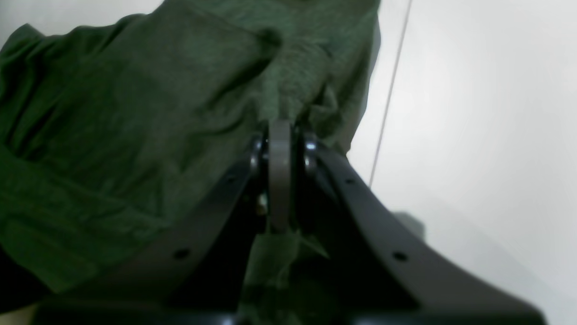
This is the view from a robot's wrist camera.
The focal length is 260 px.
Question: Where along the depth axis is the table near (483, 85), counting from the camera, in meters? Reply in plain English.
Answer: About 0.147 m.

Question: depth of the spot at (513, 234)
[meters] Reply in plain English.
Answer: The depth is 0.143 m.

Question: what depth is the spot at (65, 9) at
[meters] Reply in plain English.
Answer: It's 0.295 m away.

Question: Camera-to-spot at (518, 66) range, in meters? Reply in plain English.
Answer: About 0.142 m.

Question: Need depth of the spot at (381, 50) from the camera. [meters] Reply in plain English.
Answer: Maybe 0.166 m.

Question: What is the distance between the camera and the spot at (471, 193), in meters? Reply in plain English.
Answer: 0.150 m, roughly.

Question: Checking: how far is the spot at (536, 192) from my camera right now, in meters? Reply in plain English.
Answer: Looks like 0.139 m.

Question: Next, the distance between the spot at (381, 50) and the table near (483, 85). [meters] Reply in plain English.
Answer: Close to 0.062 m.

